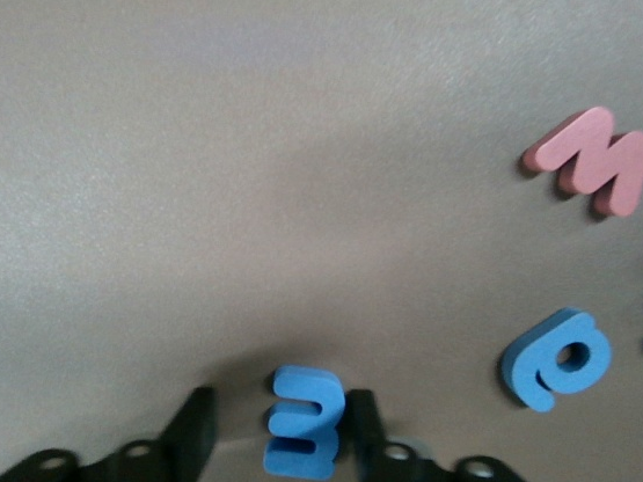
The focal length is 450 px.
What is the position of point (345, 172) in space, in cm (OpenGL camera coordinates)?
(0.8, 2.2, -14.3)

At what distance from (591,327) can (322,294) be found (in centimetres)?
8.6

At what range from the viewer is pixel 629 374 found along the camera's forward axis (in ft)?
0.505

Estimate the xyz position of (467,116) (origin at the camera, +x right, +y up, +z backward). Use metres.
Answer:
(0.045, 0.039, -0.142)

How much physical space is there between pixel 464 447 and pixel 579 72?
0.129m

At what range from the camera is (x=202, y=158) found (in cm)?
14.1

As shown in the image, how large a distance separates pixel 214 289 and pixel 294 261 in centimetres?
2.8

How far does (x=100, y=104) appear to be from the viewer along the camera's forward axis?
0.139m

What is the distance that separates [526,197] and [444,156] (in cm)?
3.0

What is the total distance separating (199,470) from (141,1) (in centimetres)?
14.7

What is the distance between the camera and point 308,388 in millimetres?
144

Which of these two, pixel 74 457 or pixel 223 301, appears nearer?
pixel 74 457

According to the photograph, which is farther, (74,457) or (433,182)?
(433,182)

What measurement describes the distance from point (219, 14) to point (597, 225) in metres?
0.137

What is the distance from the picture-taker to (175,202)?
0.143 meters

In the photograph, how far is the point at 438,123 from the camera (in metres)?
0.142

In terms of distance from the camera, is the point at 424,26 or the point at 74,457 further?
the point at 424,26

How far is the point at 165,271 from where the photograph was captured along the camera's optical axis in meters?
0.145

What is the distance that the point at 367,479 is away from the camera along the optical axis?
9.9 cm

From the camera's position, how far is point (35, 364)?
14.8cm

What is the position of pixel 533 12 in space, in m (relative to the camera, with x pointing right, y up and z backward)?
(0.064, 0.069, -0.139)
